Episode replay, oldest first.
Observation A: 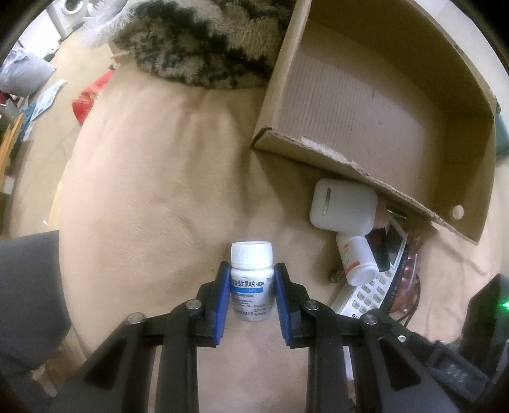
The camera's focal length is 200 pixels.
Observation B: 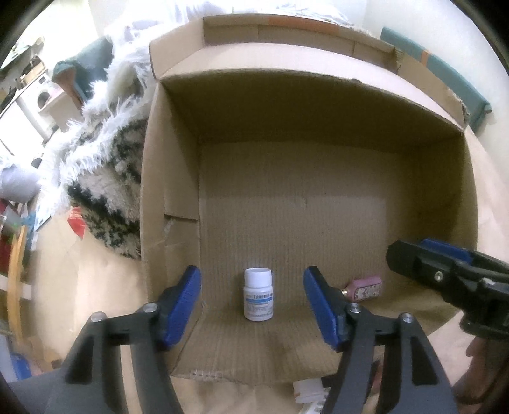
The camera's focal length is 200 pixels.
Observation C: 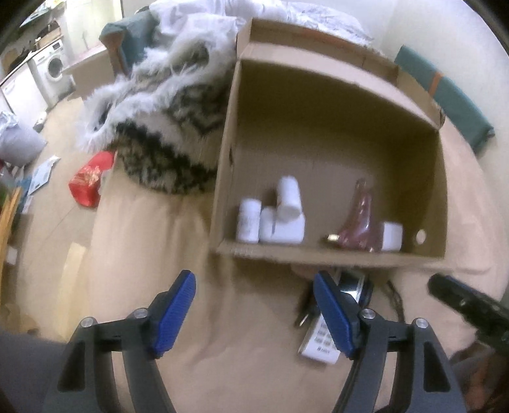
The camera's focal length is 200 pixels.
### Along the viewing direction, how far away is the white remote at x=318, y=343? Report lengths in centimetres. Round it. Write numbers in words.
Seventeen centimetres

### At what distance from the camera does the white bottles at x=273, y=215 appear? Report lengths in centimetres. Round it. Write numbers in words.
Twenty-three centimetres

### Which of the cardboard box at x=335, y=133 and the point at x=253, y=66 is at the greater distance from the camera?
The cardboard box at x=335, y=133

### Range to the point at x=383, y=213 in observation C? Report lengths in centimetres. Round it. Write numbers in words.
Twenty-six centimetres

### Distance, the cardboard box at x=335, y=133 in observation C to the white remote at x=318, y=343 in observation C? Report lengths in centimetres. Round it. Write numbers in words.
Twenty-eight centimetres

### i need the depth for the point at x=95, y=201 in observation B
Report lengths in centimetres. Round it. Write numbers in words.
Fifteen centimetres

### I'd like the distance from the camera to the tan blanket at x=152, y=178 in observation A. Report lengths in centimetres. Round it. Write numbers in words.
Thirteen centimetres

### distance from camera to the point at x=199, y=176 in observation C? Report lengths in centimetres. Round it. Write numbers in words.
Twenty-five centimetres

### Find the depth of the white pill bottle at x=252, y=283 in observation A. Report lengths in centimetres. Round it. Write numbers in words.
Ten centimetres

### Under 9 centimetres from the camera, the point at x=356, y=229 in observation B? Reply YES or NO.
NO

